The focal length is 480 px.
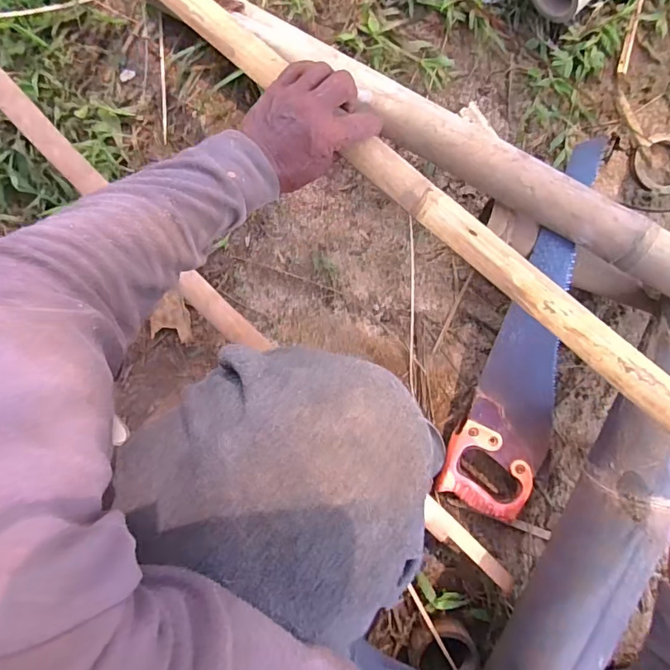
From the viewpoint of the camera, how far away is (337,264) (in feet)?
2.046

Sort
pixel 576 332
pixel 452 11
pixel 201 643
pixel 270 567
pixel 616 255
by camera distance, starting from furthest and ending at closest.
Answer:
pixel 452 11
pixel 616 255
pixel 576 332
pixel 270 567
pixel 201 643

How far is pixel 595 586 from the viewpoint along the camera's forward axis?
20.12 inches

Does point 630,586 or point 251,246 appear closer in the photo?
point 630,586

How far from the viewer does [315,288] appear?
0.626 meters

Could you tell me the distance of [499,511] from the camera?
2.011 ft

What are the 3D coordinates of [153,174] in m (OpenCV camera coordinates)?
(-0.133, -0.119, 0.358)

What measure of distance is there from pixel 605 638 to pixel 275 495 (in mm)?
503

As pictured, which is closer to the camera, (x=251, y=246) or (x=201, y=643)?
(x=201, y=643)

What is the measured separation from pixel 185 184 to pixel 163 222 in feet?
0.137

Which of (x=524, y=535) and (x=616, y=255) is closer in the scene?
(x=616, y=255)

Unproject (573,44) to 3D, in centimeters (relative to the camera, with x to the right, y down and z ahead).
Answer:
(32.2, -39.3, 61.1)

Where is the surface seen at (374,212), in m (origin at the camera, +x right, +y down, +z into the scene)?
(0.053, -0.163, 0.624)

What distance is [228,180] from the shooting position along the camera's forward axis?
38.2cm

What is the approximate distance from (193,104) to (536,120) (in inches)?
18.00

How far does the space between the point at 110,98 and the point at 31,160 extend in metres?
0.124

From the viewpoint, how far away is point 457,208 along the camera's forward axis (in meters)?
0.404

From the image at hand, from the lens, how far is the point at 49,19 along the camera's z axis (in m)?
0.610

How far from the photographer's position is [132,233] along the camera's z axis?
0.316 metres

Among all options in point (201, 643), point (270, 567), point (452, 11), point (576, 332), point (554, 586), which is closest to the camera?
point (201, 643)

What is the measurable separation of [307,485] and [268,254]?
1.532 ft

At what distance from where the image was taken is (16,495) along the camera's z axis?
0.146m

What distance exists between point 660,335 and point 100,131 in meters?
0.699
